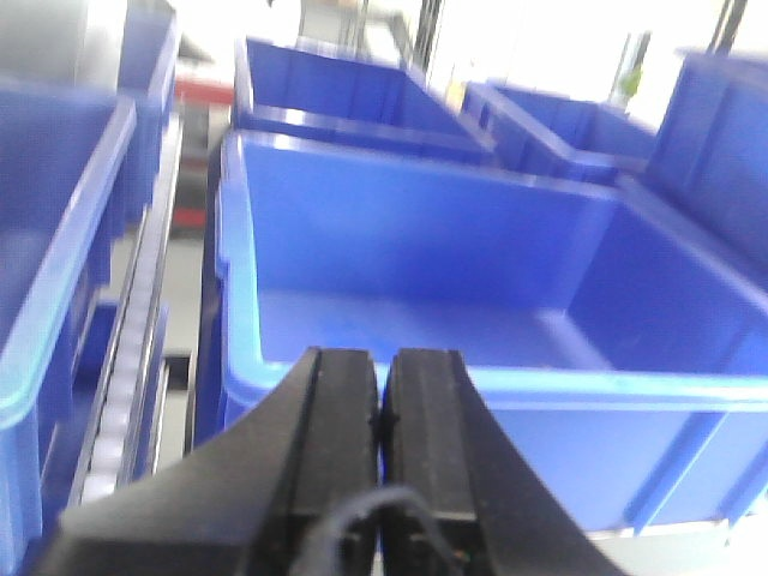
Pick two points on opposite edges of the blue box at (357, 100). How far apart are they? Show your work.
Actual size ~ 34.1 cm
Edges: (235, 81), (463, 117)
Size in the image = sqrt((463 - 235)**2 + (117 - 81)**2) = 231 px
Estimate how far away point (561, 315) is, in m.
0.739
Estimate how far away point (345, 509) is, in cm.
7.5
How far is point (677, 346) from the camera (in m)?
0.592
